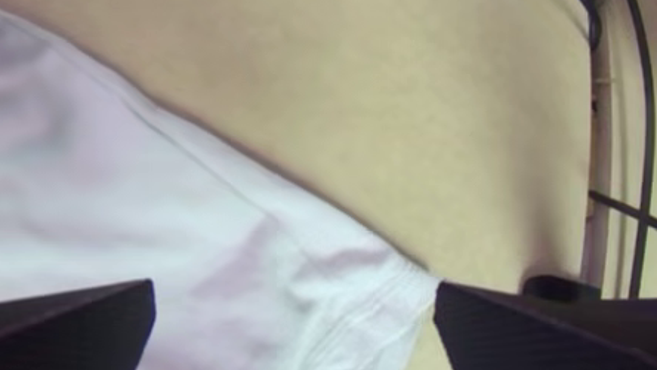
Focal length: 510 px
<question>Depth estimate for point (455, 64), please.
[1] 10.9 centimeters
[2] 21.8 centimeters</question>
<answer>[2]</answer>
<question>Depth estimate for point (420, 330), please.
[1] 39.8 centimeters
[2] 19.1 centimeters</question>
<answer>[2]</answer>
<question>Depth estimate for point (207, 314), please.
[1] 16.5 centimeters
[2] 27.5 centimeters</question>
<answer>[1]</answer>
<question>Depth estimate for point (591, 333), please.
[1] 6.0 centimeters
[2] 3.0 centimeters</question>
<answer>[1]</answer>
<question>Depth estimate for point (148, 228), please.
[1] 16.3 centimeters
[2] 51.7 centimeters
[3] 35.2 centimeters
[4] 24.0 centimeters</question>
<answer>[1]</answer>
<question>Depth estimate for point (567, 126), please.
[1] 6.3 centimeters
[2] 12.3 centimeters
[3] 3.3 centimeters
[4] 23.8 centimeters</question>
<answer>[4]</answer>
